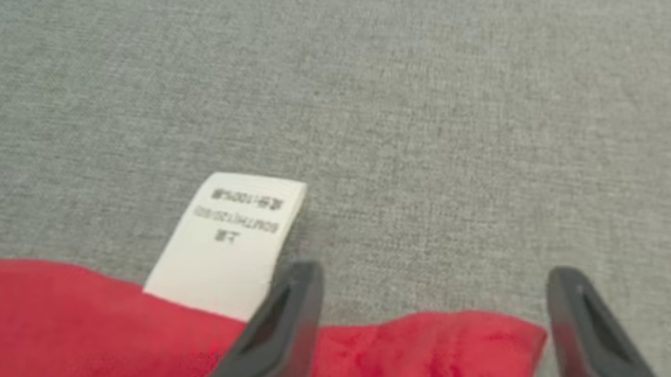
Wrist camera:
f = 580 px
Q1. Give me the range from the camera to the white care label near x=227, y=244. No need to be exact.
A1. Around 12 cm.

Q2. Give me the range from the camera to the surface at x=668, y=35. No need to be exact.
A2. Around 18 cm.

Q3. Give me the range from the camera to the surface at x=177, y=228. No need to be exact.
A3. Around 13 cm.

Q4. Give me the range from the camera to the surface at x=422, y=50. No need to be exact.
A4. Around 18 cm.

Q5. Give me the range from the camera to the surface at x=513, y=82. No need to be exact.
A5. Around 17 cm.

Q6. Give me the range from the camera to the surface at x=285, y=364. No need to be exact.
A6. Around 8 cm.

